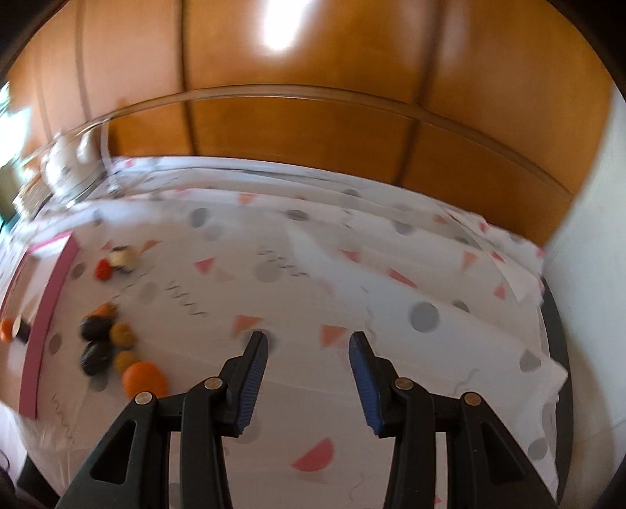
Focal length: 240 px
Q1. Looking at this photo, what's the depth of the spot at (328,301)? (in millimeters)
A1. 252

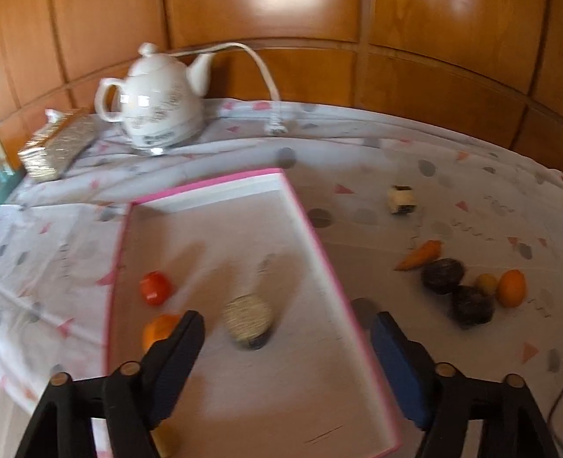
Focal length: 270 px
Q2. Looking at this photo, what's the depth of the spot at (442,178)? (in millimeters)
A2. 364

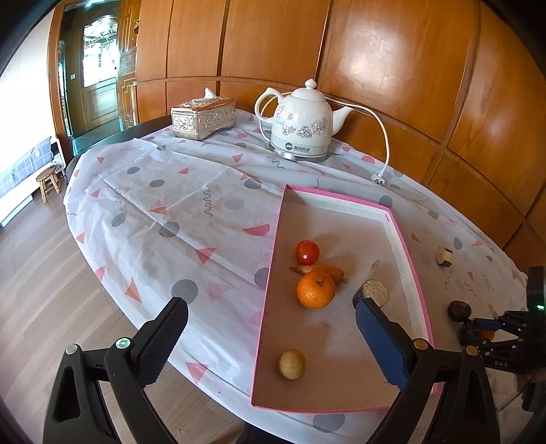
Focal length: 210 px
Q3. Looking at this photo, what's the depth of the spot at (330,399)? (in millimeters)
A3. 145

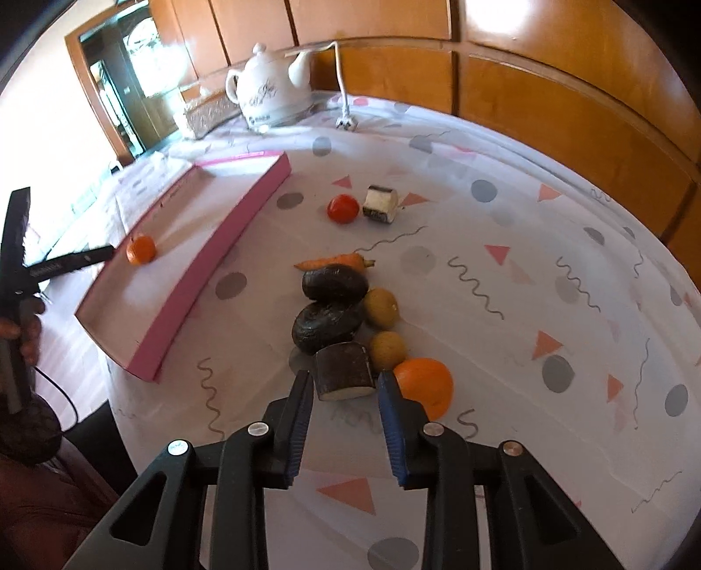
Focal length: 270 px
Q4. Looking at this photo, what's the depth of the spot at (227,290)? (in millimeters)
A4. 226

